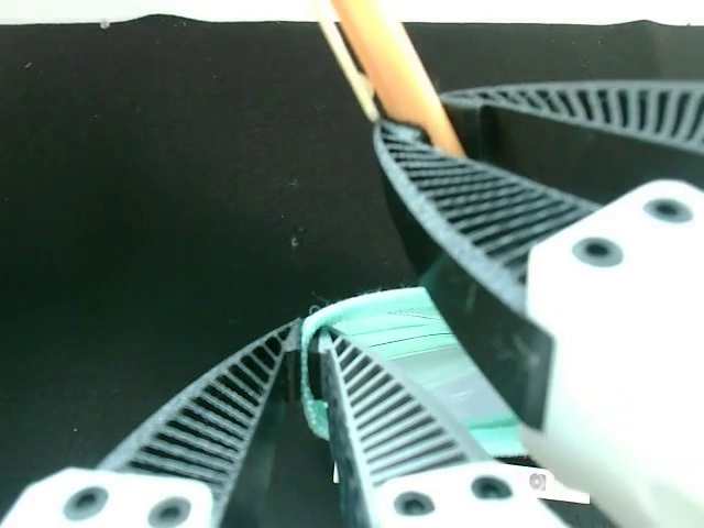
Q: Compute the depth of the point at (306,361) in camera coordinates. No need to be exact. Say it as you would aloud.
A: Fourteen centimetres
Q: Can you tell how far the point at (74,133) is from the camera? No need to be exact. Say it as you would aloud.
A: Thirty centimetres
Q: Estimate the camera's range to the point at (326,176). No need to be exact. Say it as you would aloud.
A: Thirty-one centimetres
Q: How far does the camera sit from the point at (286,490)? No need to be exact. Say it as you would aloud.
A: Twenty-seven centimetres
Q: i need the depth for the point at (45,506)
No need to be exact. Say it as you would aloud.
A: Seven centimetres
Q: i need the depth for the point at (483,31)
No need to be exact. Say it as you would aloud.
A: Thirty-three centimetres
Q: If I'm looking through this camera, how far away is the point at (384,459)? No need to be exact. Say it as you would aloud.
A: Nine centimetres
